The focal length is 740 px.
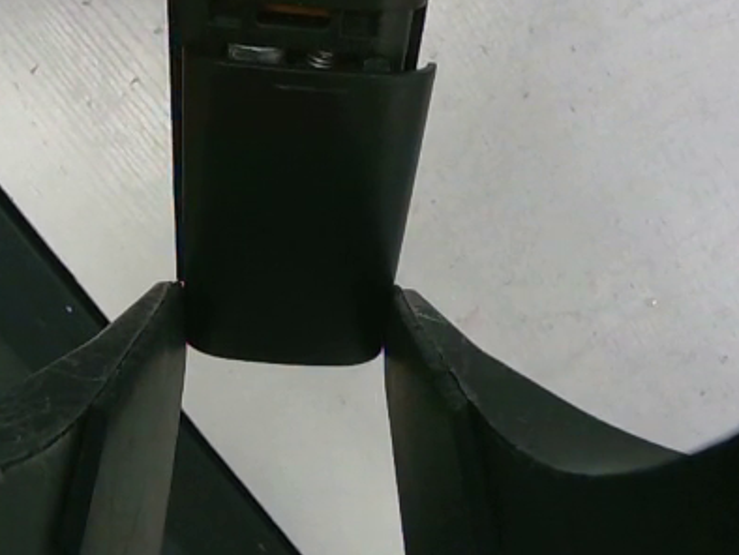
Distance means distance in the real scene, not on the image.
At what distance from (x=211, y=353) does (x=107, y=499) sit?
60mm

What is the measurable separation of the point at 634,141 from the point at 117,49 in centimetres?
20.9

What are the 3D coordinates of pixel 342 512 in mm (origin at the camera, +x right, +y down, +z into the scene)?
(-13, 106, 347)

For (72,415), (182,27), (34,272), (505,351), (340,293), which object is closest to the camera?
(72,415)

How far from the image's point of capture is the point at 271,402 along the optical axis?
32.7 centimetres

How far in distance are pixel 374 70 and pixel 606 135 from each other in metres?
0.21

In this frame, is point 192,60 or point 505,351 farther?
point 505,351

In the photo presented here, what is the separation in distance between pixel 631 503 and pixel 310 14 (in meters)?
0.08

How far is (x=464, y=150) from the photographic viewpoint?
0.980 feet

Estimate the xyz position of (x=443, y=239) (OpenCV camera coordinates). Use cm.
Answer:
(3.0, -1.6, 31.0)

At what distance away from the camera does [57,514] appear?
0.07 m

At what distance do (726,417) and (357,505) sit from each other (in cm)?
16.9

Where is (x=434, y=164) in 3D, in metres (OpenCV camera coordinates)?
(0.026, -0.046, 0.299)

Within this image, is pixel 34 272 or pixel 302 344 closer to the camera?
pixel 302 344

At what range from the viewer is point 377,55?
0.11m

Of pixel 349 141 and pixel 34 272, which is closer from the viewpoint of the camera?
pixel 349 141

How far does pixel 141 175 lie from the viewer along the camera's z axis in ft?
0.95

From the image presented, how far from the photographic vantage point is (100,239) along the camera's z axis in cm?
29.7

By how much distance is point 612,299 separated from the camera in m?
0.33

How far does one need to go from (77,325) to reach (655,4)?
0.878ft

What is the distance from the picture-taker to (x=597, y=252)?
12.51 inches

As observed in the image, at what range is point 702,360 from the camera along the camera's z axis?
338mm

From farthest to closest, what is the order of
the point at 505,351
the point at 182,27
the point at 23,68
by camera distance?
the point at 505,351
the point at 23,68
the point at 182,27
